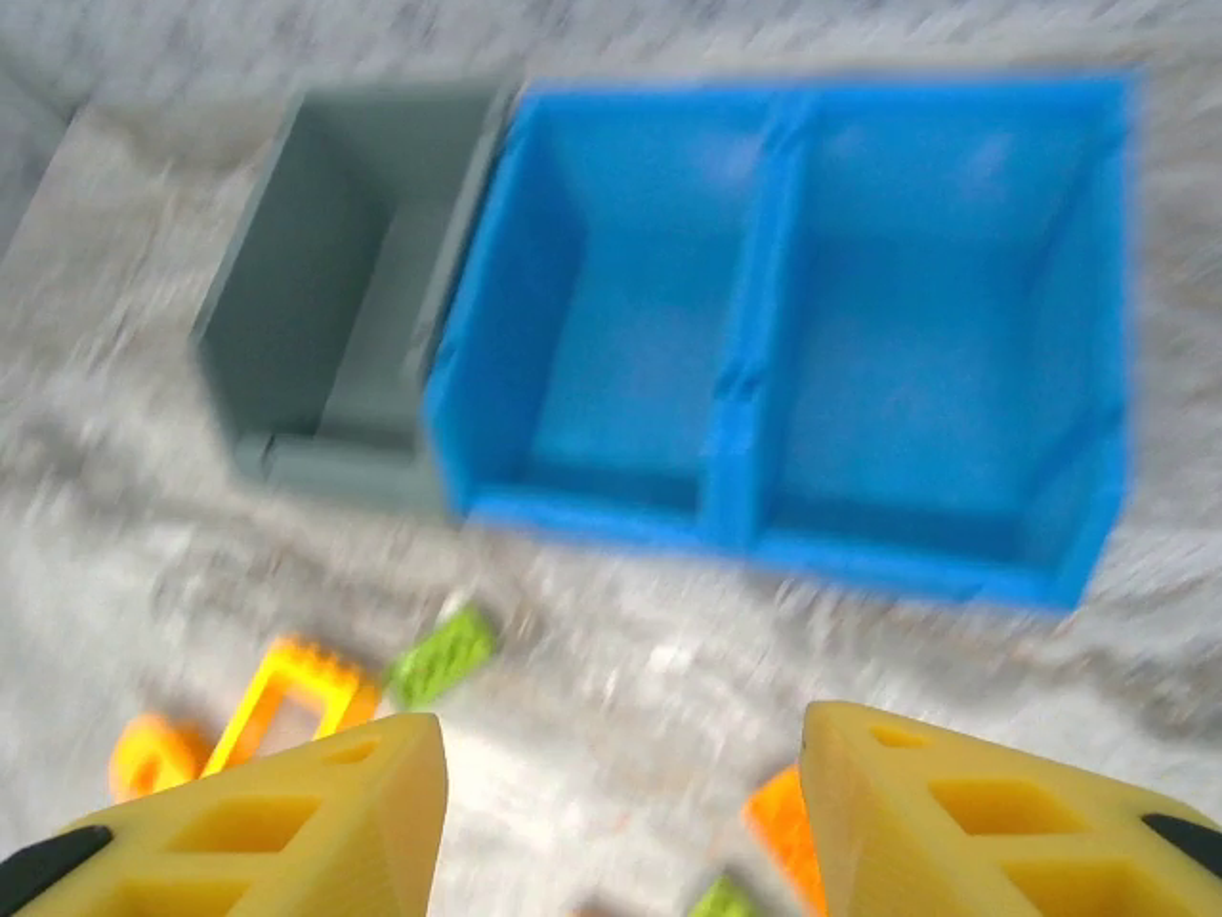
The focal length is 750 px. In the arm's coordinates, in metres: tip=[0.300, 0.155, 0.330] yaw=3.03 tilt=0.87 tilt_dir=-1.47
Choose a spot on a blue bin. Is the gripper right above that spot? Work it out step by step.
Blue bin: pixel (778, 325)
Spot straight below the gripper: (775, 766)
Gap right in the picture ≈ 0.026 m
Gap up in the picture ≈ 0.191 m
Picture right, in the arm's axes = (cos(yaw), sin(yaw)) = (cos(3.03), sin(3.03)) = (-0.994, 0.111)
Picture up, in the arm's axes = (-sin(yaw), cos(yaw)) = (-0.111, -0.994)
Move = gap right × picture right + gap up × picture up = 0.026 × (-0.994, 0.111) + 0.191 × (-0.111, -0.994) = (-0.047, -0.187) m
New position = tip + move = (0.300, 0.155) + (-0.047, -0.187) = (0.253, -0.032) m
Distance to move = √((-0.047)² + (-0.187)²) = 0.193 m
Lined up (within 0.02 m)? 0.193 ≥ 0.02, so no
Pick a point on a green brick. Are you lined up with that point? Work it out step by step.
Green brick: pixel (461, 644)
Spot straight below the gripper: (775, 766)
Gap right in the picture ≈ -0.171 m
Gap up in the picture ≈ 0.067 m
Picture right, in the arm's axes = (cos(yaw), sin(yaw)) = (cos(3.03), sin(3.03)) = (-0.994, 0.111)
Picture up, in the arm's axes = (-sin(yaw), cos(yaw)) = (-0.111, -0.994)
Move = gap right × picture right + gap up × picture up = -0.171 × (-0.994, 0.111) + 0.067 × (-0.111, -0.994) = (0.163, -0.086) m
New position = tip + move = (0.300, 0.155) + (0.163, -0.086) = (0.463, 0.069) m
Distance to move = √(0.163² + (-0.086)²) = 0.184 m
Lined up (within 0.02 m)? 0.184 ≥ 0.02, so no
